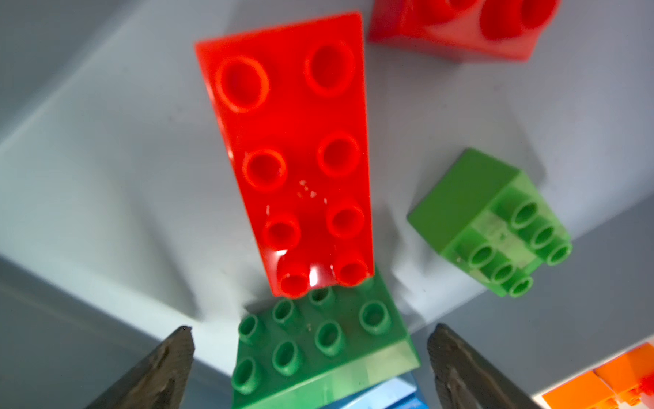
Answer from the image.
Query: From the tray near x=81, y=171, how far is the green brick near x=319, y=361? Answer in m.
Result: 0.090 m.
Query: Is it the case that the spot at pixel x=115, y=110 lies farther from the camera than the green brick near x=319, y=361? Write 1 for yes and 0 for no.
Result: 0
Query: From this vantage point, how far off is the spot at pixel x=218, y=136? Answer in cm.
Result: 6.8 cm.
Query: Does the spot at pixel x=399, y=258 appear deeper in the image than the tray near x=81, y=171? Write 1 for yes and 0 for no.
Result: 1
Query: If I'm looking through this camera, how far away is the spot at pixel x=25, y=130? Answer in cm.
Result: 5.7 cm.
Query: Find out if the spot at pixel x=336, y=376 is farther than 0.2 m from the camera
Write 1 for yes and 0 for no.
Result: 0
